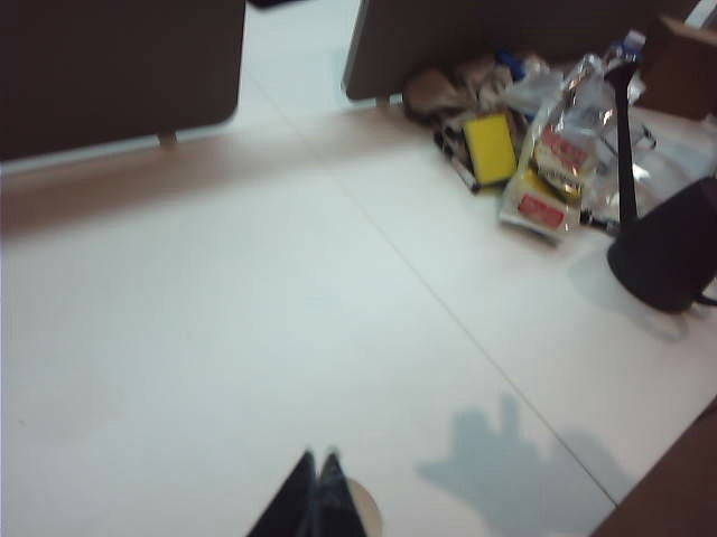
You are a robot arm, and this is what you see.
The spot at pixel (87, 220) — depth? 60.6 centimeters
I need to know: is the spot at pixel (17, 346) nearer the camera than the spot at pixel (108, 220) is? Yes or no? Yes
Is the distance from the camera to the spot at pixel (621, 467) smaller than the distance from the camera to the spot at pixel (271, 448)? Yes or no? No
From the camera's viewpoint, is the spot at pixel (31, 329) closer in than the spot at pixel (126, 252)? Yes or no? Yes
